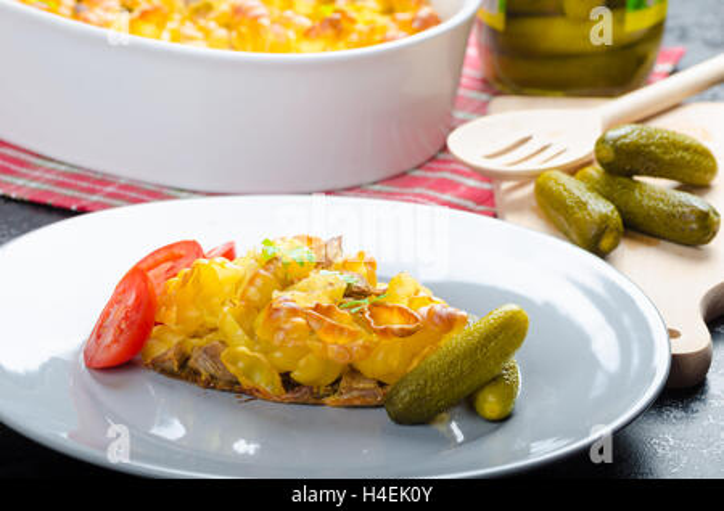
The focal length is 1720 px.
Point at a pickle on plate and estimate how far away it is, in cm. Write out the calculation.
Position in the image: (457, 367)
Opposite edges: (391, 418), (526, 315)
Apparent span = sqrt((526 - 391)^2 + (418 - 315)^2) = 170 px
Real span: about 6.1 cm
Depth = focal length * real span / apparent span = 1720 * 6.1 / 170 = 61.7 cm
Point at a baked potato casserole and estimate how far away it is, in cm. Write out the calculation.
Position in the image: (274, 322)
Opposite edges: (103, 312), (460, 328)
Apparent span = sqrt((460 - 103)^2 + (328 - 312)^2) = 357 px
Real span: about 13.2 cm
Depth = focal length * real span / apparent span = 1720 * 13.2 / 357 = 63.6 cm
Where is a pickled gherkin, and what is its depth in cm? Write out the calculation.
Position in the image: (655, 208)
Opposite edges: (576, 174), (716, 232)
Apparent span = sqrt((716 - 576)^2 + (232 - 174)^2) = 152 px
Real span: about 7.0 cm
Depth = focal length * real span / apparent span = 1720 * 7.0 / 152 = 79.2 cm
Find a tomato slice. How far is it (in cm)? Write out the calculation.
Position in the image: (123, 323)
Opposite edges: (98, 368), (147, 275)
Apparent span = sqrt((147 - 98)^2 + (368 - 275)^2) = 105 px
Real span: about 3.9 cm
Depth = focal length * real span / apparent span = 1720 * 3.9 / 105 = 63.9 cm
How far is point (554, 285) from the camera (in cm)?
70.1
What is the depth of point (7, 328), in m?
0.655
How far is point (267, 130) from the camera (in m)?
0.846
